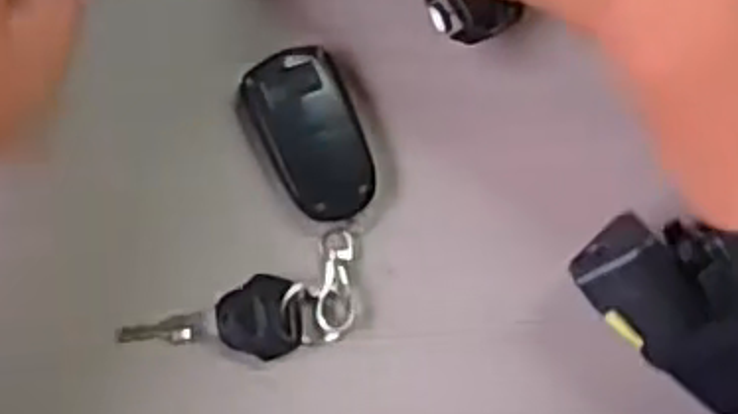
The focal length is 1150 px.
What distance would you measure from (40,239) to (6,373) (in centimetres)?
4.4

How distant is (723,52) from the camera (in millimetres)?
312

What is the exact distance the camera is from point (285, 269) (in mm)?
389

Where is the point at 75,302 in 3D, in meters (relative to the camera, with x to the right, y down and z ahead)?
(-0.096, 0.031, 0.376)

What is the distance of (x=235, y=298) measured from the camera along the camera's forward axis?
0.385m

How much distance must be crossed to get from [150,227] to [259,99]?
56 mm

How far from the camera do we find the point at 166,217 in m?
0.384

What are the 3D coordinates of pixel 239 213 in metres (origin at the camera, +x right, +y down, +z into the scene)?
(-0.043, 0.002, 0.387)

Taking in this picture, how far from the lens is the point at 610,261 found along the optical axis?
359mm

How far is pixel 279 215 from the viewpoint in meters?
0.389

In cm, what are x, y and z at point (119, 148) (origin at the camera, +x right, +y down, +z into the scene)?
(-8.2, -1.9, 37.9)

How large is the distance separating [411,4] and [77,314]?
0.152 metres

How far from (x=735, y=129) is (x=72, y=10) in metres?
0.195

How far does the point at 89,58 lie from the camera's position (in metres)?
0.376

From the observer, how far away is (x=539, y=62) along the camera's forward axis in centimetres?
40.2

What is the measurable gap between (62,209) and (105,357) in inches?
1.98

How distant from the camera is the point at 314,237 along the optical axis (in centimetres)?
38.9

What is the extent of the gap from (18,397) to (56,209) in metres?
0.061
